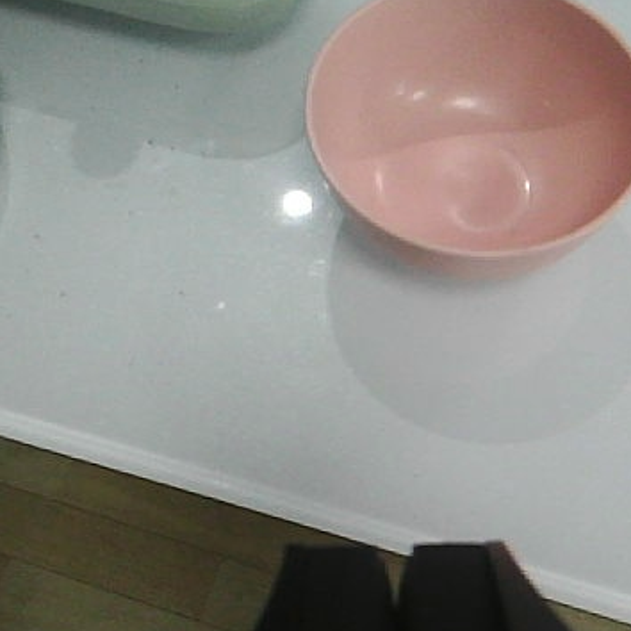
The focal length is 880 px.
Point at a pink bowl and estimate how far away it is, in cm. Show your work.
Position in the image: (482, 113)
Edges: (360, 9), (596, 225)
Size in the image = √((596 - 360)² + (225 - 9)²) = 320 px
Real size ≈ 12.7 cm
Distance from the camera = focal length · real size / size in the image = 880 · 12.7 / 320 = 34.9 cm
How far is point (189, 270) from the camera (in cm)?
37.2
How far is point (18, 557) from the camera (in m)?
1.101
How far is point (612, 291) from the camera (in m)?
0.371
